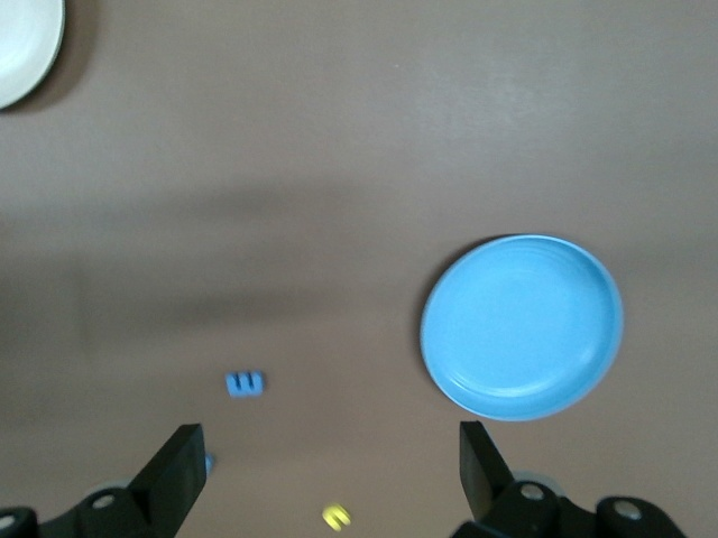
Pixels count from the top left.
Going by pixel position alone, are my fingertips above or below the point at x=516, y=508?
Above
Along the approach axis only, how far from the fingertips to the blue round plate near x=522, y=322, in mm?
281mm
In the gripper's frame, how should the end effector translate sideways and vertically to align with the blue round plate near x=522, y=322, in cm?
Right 17.9cm and down 2.6cm
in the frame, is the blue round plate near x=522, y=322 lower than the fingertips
No
